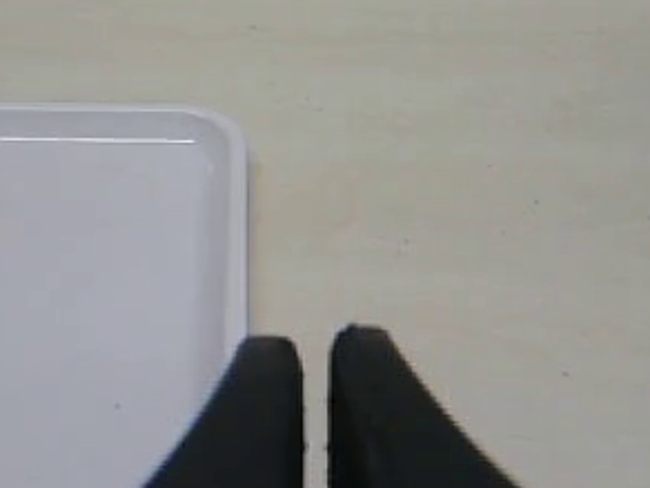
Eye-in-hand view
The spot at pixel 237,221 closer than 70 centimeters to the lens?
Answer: Yep.
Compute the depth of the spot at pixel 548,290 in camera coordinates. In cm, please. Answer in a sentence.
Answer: Its depth is about 41.1 centimeters.
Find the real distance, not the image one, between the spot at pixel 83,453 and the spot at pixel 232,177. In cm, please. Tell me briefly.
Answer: Looks like 13.7 centimeters.
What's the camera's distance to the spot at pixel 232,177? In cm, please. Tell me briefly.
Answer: Close to 43.7 centimeters.
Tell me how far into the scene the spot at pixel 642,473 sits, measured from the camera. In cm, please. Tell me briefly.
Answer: About 34.9 centimeters from the camera.
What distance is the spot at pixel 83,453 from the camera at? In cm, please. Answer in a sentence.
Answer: It's about 34.1 centimeters away.
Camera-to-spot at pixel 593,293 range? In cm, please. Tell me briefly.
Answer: Estimated at 41.1 centimeters.
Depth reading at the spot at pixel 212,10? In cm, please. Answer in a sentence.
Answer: It's roughly 57.1 centimeters from the lens.
